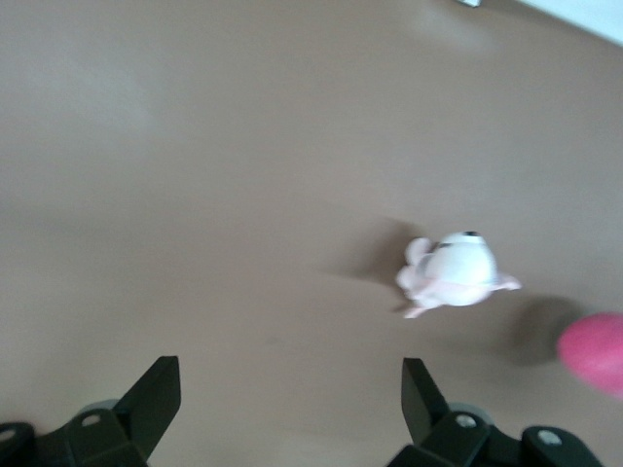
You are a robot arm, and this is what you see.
### Is the pink toy at (596, 352) at a shallower depth than point (600, 442)? (yes/no)
yes

### How far is point (157, 313) from me, looking through this camera?
about 634 millimeters

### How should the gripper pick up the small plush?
Close the jaws gently around its rounded body, since it looks soft and light.

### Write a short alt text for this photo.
Small plush lying on a plain surface below a gripper

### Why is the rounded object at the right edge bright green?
It isn't green; it's bright pink.

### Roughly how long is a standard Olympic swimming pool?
50 metres

